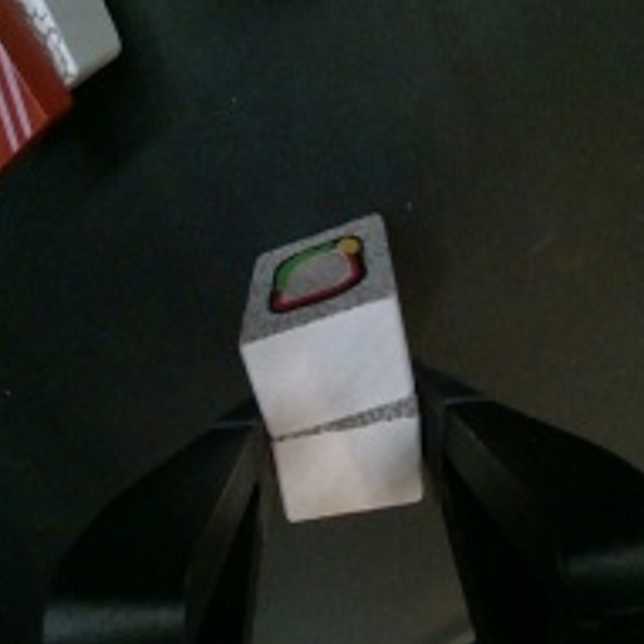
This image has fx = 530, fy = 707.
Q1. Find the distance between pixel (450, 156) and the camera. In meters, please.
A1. I'd say 0.15m.

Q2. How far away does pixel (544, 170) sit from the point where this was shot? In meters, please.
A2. Approximately 0.15m.

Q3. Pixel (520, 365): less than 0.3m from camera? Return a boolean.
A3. true

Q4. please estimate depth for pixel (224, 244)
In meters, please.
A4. It's 0.16m away.

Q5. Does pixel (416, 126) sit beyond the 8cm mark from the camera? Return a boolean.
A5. true

